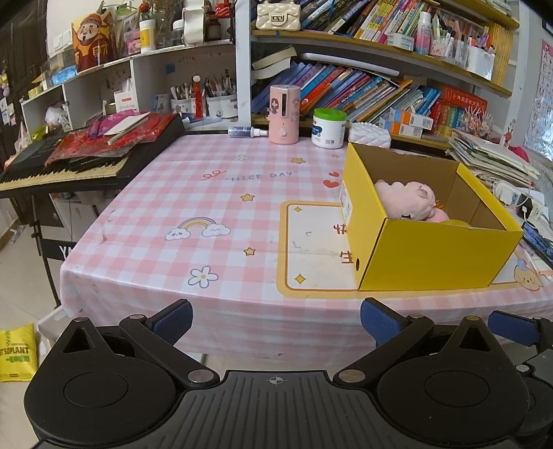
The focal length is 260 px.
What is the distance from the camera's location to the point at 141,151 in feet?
2.00

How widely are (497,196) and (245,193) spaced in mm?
696

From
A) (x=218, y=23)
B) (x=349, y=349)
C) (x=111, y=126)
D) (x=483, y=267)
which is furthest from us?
(x=111, y=126)

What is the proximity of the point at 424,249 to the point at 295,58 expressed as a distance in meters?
0.73

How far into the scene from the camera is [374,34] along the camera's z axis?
581 millimetres

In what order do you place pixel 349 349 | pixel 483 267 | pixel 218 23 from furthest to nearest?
pixel 218 23, pixel 349 349, pixel 483 267

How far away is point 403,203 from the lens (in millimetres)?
362

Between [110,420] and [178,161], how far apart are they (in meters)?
0.67

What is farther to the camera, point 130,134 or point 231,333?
point 130,134

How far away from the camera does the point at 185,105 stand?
34.23 inches

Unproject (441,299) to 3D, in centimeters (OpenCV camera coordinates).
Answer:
(23.6, 8.8, 31.2)

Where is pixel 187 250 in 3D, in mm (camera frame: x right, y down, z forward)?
(-136, 18, 376)

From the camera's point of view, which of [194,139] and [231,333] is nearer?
[231,333]

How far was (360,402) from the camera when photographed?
0.162ft

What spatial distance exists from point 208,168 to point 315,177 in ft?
0.82

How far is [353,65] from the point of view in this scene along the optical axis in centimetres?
65.3

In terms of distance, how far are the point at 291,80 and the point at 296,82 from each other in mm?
19

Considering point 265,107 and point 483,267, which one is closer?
point 483,267

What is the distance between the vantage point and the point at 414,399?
0.152ft

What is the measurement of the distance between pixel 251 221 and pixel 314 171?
0.23 metres

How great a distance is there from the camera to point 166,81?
90.0cm

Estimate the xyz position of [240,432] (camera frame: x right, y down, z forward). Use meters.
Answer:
(-0.008, 0.039, 0.041)

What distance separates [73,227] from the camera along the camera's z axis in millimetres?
1172
